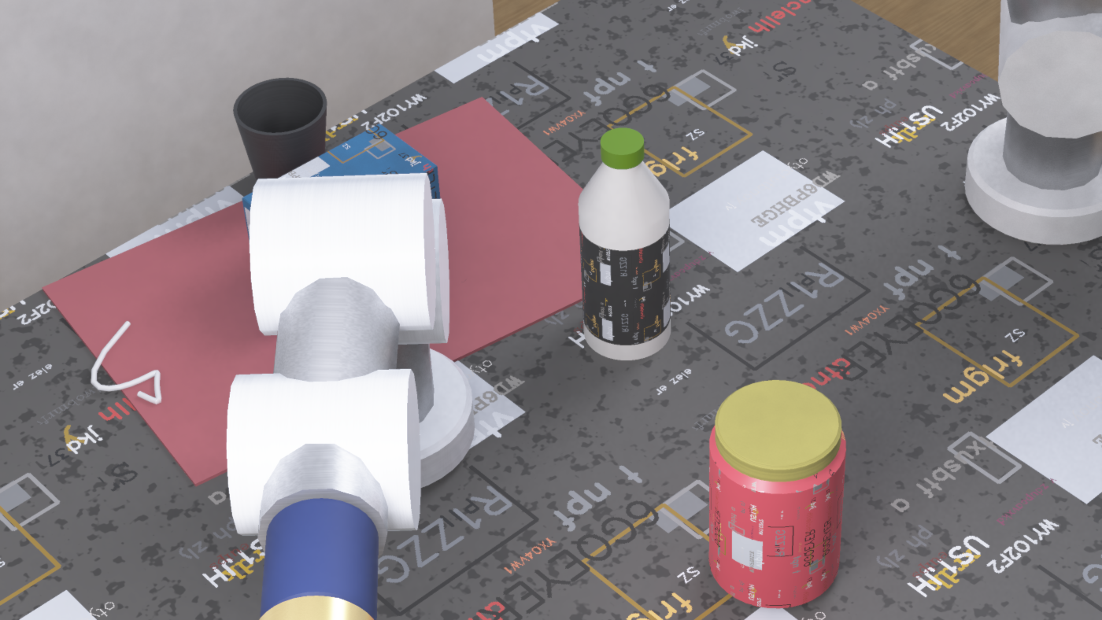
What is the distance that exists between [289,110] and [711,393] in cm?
42.3

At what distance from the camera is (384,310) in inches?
56.76

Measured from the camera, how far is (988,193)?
1.832 metres

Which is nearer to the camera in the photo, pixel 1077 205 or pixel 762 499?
pixel 762 499

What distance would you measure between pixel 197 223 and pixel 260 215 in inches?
18.17

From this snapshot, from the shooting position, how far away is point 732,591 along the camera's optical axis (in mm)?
1579

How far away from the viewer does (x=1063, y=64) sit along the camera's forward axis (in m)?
1.730

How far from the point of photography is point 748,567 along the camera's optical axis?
1.554 meters

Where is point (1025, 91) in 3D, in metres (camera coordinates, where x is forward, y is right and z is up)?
(1.751, 0.343, 0.158)

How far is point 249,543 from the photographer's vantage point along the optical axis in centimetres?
164.3

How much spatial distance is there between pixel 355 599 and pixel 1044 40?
27.85 inches

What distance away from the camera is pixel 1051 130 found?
177.0 centimetres

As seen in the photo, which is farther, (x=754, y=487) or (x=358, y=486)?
(x=754, y=487)

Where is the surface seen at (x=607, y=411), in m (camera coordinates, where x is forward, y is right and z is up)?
(1.722, 0.040, -0.072)

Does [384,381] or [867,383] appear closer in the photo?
[384,381]

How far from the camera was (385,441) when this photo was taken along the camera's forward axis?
1381 millimetres

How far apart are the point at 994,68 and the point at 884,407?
1.610 m
